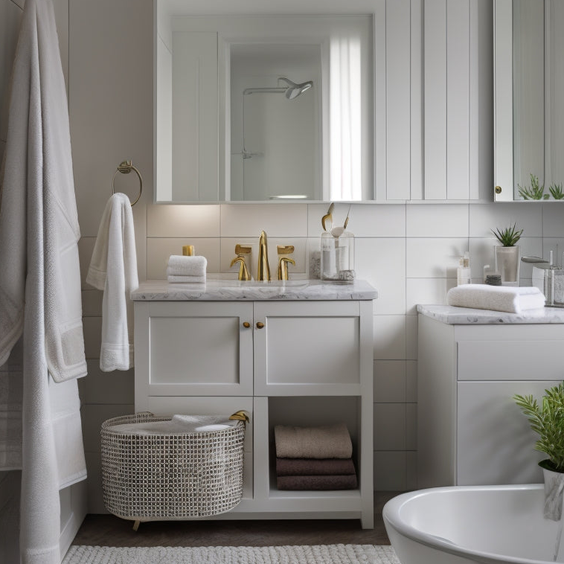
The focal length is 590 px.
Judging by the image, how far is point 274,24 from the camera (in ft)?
7.67

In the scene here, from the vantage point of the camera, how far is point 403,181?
7.74ft

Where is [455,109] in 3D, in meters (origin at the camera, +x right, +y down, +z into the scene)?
(0.69, -0.69, 2.34)

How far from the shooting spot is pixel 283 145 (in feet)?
7.66

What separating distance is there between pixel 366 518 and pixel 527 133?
160 cm

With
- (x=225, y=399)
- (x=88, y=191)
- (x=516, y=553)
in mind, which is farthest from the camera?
(x=88, y=191)

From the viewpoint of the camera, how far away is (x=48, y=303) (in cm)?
156

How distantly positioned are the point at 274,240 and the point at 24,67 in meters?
1.14

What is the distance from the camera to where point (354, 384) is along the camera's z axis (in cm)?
202

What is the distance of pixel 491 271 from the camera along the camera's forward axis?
2.39 meters

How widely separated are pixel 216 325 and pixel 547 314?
109 centimetres

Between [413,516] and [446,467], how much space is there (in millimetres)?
453

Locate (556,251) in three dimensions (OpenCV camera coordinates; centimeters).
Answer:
(113, -12, 243)

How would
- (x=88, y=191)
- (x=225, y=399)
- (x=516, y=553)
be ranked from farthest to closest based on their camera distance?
(x=88, y=191) → (x=225, y=399) → (x=516, y=553)

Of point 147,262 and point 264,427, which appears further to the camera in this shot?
point 147,262

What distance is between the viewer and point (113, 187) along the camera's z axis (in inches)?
92.7

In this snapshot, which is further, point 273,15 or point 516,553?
point 273,15

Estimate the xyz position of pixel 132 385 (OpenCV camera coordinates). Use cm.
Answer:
(-61, 42, 240)

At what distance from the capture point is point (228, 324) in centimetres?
200

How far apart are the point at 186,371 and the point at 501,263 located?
4.28 feet

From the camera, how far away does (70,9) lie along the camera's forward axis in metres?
2.35

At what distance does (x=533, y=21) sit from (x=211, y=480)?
6.94 feet
